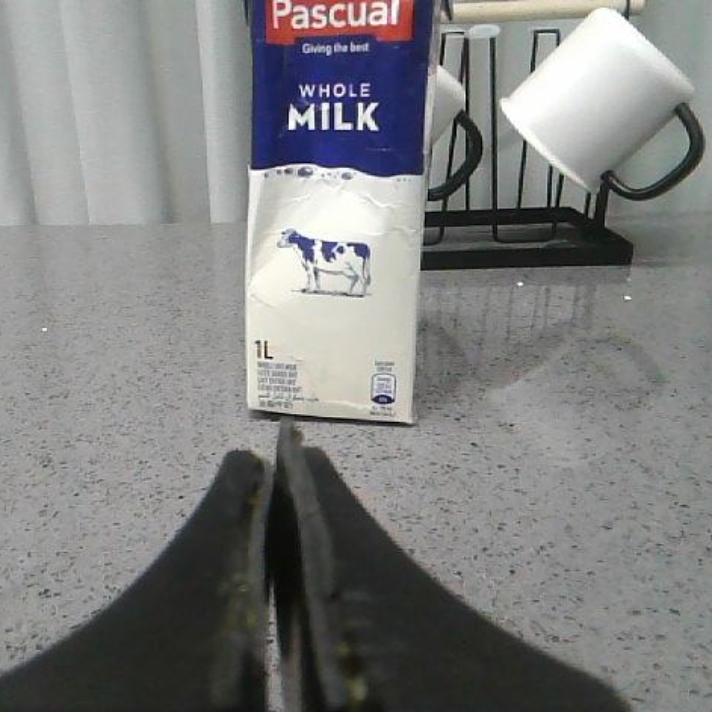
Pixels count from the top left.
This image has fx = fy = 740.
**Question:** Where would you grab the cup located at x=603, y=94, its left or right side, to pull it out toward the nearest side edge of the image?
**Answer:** right

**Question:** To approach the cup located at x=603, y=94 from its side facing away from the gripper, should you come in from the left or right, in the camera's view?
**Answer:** right

